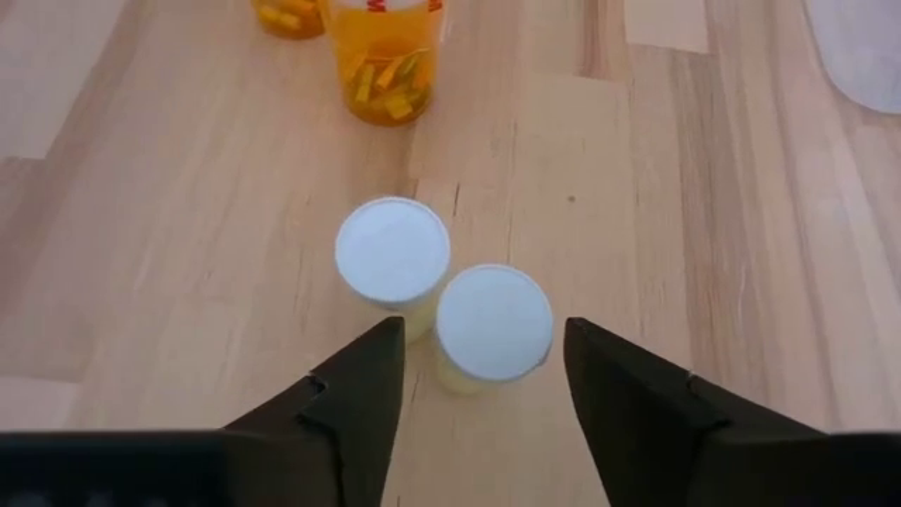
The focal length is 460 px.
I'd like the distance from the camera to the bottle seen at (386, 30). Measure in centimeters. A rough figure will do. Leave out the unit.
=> 14
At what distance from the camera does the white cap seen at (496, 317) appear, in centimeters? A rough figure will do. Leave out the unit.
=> 10
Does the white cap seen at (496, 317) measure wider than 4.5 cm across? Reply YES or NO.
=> NO
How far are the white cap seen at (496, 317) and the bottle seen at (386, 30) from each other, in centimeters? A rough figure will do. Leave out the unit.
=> 10
